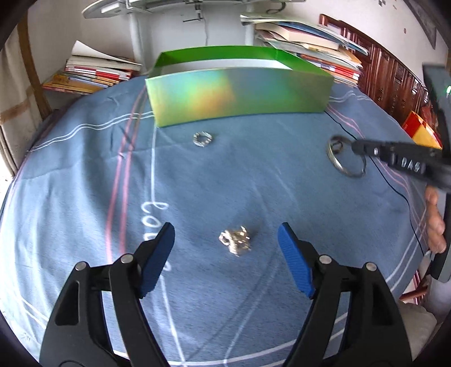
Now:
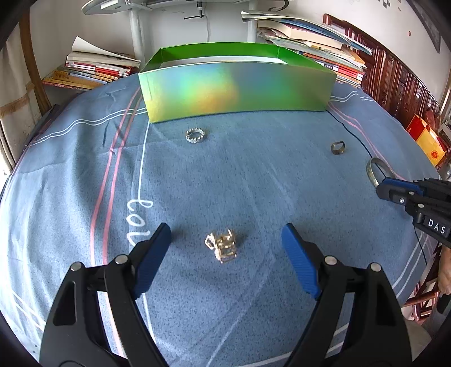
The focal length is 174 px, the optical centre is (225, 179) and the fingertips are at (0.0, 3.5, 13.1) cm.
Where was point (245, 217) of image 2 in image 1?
[255, 215]
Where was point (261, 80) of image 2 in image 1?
[263, 84]
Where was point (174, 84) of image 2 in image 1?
[180, 90]
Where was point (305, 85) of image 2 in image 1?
[305, 88]
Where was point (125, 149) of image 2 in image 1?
[134, 154]
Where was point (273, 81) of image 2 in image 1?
[274, 85]
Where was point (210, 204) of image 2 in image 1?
[222, 204]
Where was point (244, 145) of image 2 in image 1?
[249, 148]
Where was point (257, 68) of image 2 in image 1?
[259, 73]
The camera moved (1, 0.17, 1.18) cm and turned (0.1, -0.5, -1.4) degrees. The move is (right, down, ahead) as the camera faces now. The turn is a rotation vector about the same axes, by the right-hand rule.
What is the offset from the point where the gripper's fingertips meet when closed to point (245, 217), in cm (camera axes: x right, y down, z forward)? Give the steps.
Same point in image 1: (255, 215)
Lens distortion: small
With the camera's turn undone = (255, 215) rotated by (-0.1, 0.5, 1.4) degrees = (256, 216)
Shift in x = 256 − 245 = 11 px
Pixels from centre = 256 − 225 = 31 px
Depth = (focal length × move right − pixels from centre × move ahead) ÷ shift = (174 × 1 − 31 × 1.18) ÷ 11 = (174 − 36.58) ÷ 11 = 137.42 ÷ 11 = 12.5 cm
Right of the camera = (x − centre x) × depth ÷ focal length = (245 − 225) × 12.5 ÷ 174 = 1.4 cm
Down from the camera = (y − centre y) × depth ÷ focal length = (217 − 179) × 12.5 ÷ 174 = 2.7 cm
From the fingertips = (right, down, depth) − fingertips = (1.4, 2.7, 12.5) − (0.0, 3.5, 13.1) = (1.4, -0.8, -0.6) cm
Between the fingers? yes
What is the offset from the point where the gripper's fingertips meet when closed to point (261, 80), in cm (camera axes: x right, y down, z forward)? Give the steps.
Same point in image 1: (263, 84)
Lens distortion: too large to triangulate
Estimated depth ≈ 18.7 cm
Right of the camera ≈ 4.5 cm
Down from the camera ≈ -12.3 cm
From the fingertips = (right, down, depth) − fingertips = (4.5, -12.3, 18.7) − (0.0, 3.5, 13.1) = (4.5, -15.8, 5.6) cm
Between the fingers? no
